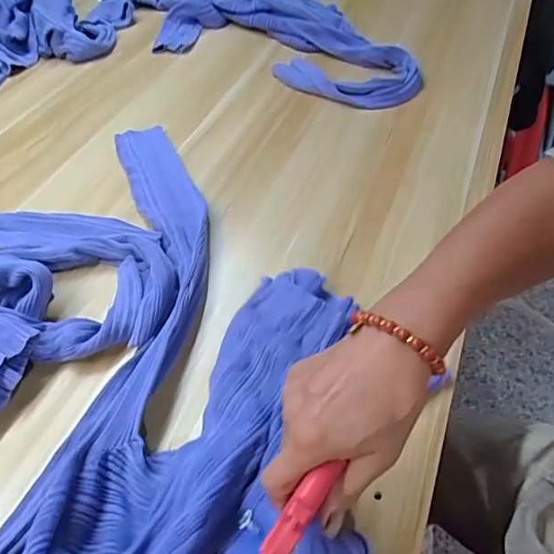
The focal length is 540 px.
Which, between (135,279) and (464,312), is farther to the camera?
(135,279)

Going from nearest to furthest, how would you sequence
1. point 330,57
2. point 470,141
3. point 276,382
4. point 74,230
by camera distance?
point 276,382
point 74,230
point 470,141
point 330,57

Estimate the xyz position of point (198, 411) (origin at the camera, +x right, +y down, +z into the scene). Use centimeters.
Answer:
(-7.0, 12.0, 46.9)

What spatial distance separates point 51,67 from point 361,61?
0.526m

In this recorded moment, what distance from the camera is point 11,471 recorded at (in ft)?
1.433

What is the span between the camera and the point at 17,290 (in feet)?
1.745

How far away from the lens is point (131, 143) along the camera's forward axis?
0.742 meters

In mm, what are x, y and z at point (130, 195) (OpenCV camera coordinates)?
(-186, -102, 680)

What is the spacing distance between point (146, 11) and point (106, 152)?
48.1cm

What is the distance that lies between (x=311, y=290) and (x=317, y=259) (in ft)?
0.226

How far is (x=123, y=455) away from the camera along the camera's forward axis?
0.416 meters

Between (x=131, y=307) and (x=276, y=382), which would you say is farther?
(x=131, y=307)

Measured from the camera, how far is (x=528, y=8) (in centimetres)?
115.4

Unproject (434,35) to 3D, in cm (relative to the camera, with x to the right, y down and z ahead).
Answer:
(28.8, -44.4, 105.4)

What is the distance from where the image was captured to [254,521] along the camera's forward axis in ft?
1.231

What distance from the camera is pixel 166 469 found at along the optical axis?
42.1 cm

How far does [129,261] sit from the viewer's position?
0.567 meters

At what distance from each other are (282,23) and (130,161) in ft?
1.409

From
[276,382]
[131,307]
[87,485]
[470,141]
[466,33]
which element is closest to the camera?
[87,485]

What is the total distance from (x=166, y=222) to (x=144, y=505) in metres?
0.330

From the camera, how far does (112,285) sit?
1.922 feet

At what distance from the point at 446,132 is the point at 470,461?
1.548 ft

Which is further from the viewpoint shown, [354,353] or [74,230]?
[74,230]
